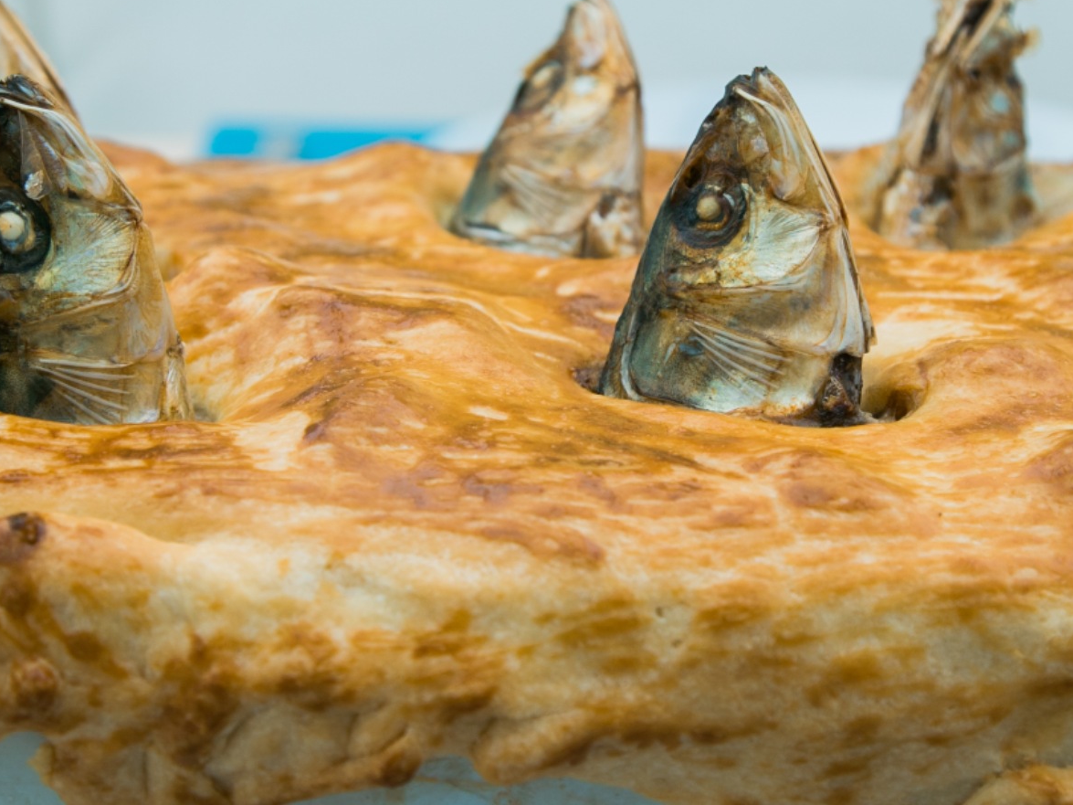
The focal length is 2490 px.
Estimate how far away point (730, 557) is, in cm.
31.5
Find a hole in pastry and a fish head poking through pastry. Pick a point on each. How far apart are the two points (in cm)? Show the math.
Hole in pastry: pixel (871, 397), depth ≈ 37.5 cm
Fish head poking through pastry: pixel (746, 277), depth ≈ 35.3 cm
Offset across the image ≈ 2.8 cm
Depth offset = 37.5 − 35.3 = 2.2 cm
Distance = √(offset across the image² + depth offset²) = √(2.8² + 2.2²) = 3.6 cm
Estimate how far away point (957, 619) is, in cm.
31.2
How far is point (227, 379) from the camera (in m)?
0.368
